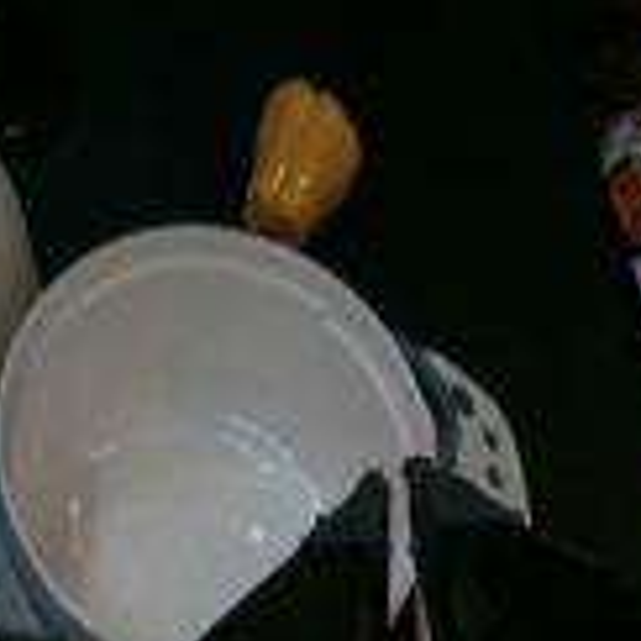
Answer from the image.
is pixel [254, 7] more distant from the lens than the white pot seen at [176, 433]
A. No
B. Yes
B.
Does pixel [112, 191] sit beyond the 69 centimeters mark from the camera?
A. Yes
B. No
B.
